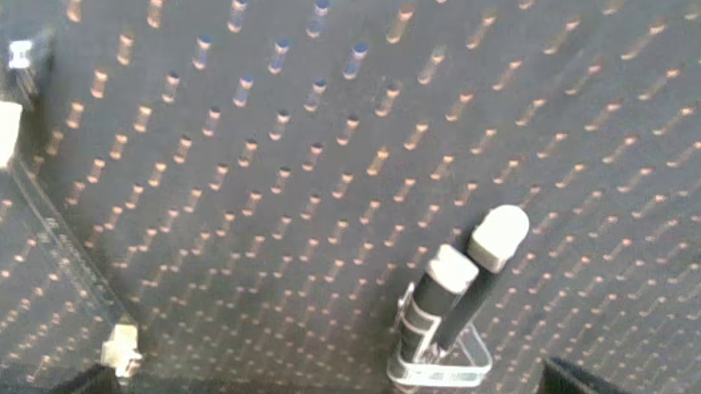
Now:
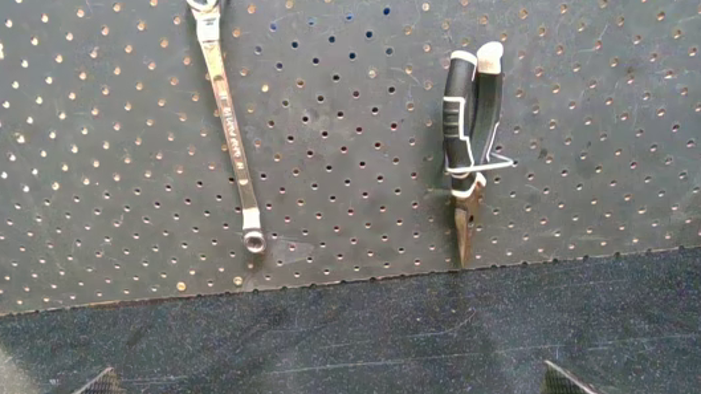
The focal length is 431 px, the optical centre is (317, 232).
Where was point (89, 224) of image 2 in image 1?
out of view
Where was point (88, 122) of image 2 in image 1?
out of view
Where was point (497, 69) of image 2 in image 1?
[502, 268]
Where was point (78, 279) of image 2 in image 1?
out of view
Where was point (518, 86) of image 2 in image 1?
[526, 259]
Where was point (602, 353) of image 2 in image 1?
out of view
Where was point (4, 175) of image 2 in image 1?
out of view
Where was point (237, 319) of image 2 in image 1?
out of view
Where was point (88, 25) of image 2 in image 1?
out of view
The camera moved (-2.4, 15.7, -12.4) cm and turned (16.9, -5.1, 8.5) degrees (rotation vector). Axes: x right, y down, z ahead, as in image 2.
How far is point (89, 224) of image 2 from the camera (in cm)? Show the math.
Match in image 1: out of view, so can't triangulate
Depth ≈ 35.9 cm
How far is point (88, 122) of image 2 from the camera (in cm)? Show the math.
Match in image 1: out of view, so can't triangulate
Depth ≈ 32.2 cm
